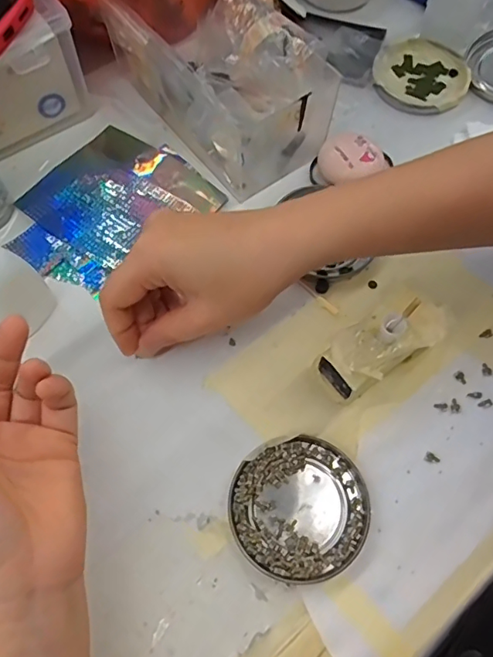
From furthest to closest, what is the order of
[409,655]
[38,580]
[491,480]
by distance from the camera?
[491,480] → [409,655] → [38,580]

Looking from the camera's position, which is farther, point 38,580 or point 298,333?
point 298,333

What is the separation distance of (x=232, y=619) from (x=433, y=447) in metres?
0.15

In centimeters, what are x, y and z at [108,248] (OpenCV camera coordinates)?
(-10.0, -5.8, 36.6)

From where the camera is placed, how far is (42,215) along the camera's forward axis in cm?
37.5

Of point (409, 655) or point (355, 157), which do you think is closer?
point (409, 655)

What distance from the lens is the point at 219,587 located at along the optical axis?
0.28 metres

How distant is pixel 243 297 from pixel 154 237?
57 millimetres

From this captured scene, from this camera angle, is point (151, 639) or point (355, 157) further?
point (355, 157)

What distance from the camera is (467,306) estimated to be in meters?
0.35

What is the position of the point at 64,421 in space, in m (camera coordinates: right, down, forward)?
(-0.096, 0.049, 0.266)

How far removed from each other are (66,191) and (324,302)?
21.3 centimetres

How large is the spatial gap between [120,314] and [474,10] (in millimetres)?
419

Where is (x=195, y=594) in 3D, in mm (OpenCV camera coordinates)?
(-28, 148, 277)

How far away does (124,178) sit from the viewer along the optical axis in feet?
1.27

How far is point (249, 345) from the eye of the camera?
0.34m

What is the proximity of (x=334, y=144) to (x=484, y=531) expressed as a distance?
28.1 cm

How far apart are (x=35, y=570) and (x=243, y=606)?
0.12m

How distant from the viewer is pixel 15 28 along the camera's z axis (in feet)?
1.07

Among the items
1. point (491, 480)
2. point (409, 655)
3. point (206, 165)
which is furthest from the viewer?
point (206, 165)

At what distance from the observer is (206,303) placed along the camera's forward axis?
0.908 ft

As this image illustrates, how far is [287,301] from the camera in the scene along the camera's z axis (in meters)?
0.35

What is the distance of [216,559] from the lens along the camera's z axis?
28.5 cm
